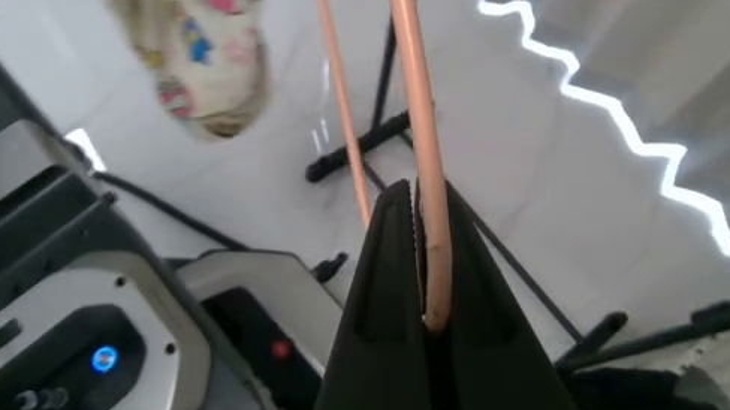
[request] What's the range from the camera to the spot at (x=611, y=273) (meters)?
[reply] 1.19 m.
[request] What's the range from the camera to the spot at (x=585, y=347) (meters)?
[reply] 1.09 m.
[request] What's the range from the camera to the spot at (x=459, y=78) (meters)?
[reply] 1.39 m.
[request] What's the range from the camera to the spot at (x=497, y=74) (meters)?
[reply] 1.40 m.
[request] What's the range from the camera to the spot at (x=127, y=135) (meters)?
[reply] 1.27 m.
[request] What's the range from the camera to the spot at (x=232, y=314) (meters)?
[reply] 0.83 m.
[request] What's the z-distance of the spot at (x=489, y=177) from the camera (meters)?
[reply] 1.28 m.
